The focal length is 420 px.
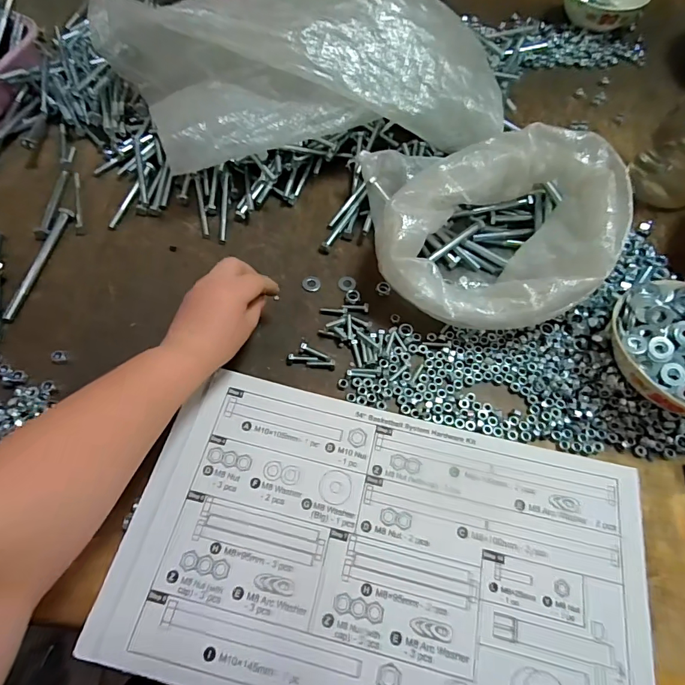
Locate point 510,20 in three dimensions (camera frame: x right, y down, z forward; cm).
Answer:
(29.2, -56.1, 74.2)

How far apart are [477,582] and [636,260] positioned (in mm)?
393

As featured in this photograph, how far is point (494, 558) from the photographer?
13.57 inches

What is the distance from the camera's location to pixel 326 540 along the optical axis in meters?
0.35

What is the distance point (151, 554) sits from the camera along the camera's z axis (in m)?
0.34

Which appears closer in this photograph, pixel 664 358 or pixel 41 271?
pixel 664 358

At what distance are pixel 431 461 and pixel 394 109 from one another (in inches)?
15.34

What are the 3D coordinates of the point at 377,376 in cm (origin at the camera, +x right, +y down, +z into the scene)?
(3.5, 3.4, 42.2)

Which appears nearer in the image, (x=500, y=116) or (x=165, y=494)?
(x=165, y=494)

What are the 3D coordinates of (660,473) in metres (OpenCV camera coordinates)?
(0.292, 0.121, 0.388)

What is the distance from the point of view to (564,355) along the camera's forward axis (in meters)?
0.43

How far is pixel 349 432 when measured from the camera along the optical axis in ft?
1.29

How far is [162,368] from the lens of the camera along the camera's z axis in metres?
0.33

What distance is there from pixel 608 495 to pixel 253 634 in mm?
316

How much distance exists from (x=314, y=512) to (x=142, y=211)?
0.41m

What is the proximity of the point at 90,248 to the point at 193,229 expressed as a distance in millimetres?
120

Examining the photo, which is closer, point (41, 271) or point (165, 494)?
point (165, 494)

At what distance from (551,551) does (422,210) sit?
0.32m

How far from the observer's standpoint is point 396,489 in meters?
0.37

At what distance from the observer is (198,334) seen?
34.7cm

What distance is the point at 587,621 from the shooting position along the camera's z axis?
32.2 cm

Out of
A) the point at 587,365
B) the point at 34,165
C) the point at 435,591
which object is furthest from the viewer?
the point at 34,165

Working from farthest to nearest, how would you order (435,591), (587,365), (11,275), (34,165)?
1. (34,165)
2. (11,275)
3. (587,365)
4. (435,591)
